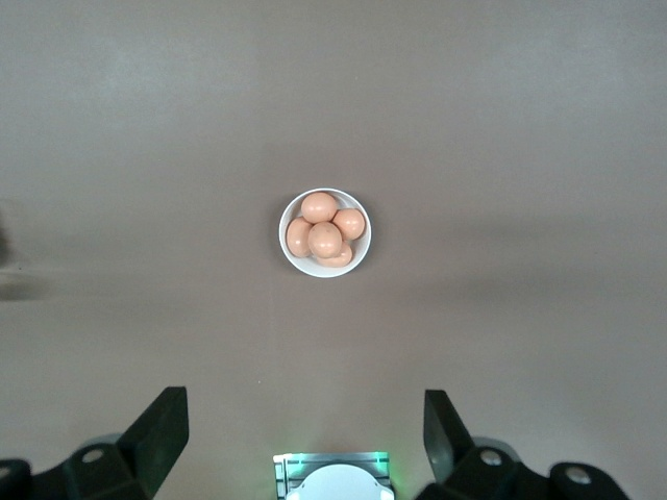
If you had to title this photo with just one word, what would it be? Eggs
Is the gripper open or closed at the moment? It's open.
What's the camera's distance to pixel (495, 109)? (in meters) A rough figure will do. 0.53 meters
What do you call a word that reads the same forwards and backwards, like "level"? It's called a palindrome.
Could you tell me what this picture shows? A round white bowl of brown eggs sits on a plain greyish surface, with a gripper's two black fingers reaching in from the bottom edge.
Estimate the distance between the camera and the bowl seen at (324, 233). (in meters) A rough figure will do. 0.51 meters
